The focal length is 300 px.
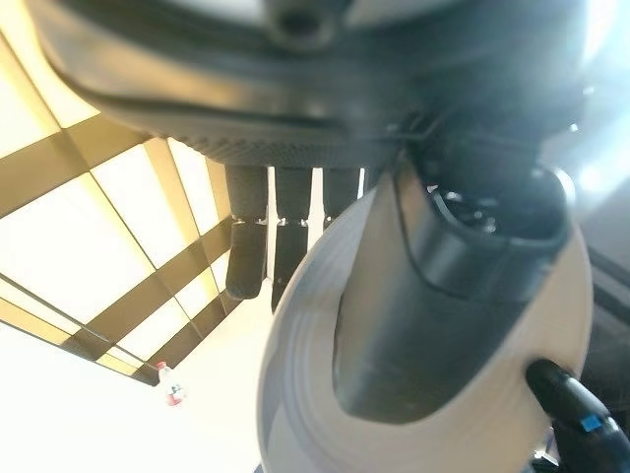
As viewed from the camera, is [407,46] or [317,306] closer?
[407,46]

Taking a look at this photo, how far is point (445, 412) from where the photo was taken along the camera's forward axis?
15.4 centimetres

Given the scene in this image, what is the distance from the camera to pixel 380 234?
0.067 m

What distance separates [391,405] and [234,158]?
0.279 feet

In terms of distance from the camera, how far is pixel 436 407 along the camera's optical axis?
92mm

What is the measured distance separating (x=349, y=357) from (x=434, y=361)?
0.027 metres

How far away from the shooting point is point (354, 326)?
0.283 feet

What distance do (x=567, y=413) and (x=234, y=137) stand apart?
0.205 meters

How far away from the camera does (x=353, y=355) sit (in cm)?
8.8

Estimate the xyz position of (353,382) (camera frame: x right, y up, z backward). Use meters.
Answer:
(0.009, -0.040, -0.092)

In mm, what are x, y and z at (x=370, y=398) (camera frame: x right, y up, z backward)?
(14, -45, -91)

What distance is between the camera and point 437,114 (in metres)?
0.050

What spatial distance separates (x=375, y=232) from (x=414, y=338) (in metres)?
0.026

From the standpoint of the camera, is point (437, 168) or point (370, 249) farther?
point (370, 249)

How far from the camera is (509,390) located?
163 mm

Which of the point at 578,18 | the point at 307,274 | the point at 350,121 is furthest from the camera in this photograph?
the point at 307,274

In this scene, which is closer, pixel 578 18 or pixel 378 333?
pixel 578 18

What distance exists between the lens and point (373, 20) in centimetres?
4.4

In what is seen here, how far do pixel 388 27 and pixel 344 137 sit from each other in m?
0.024

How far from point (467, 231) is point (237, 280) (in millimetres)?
99

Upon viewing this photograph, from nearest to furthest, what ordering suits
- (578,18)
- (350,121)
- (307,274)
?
1. (578,18)
2. (350,121)
3. (307,274)

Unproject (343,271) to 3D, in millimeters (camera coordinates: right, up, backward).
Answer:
(6, -7, -100)

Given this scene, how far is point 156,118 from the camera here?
0.062 m
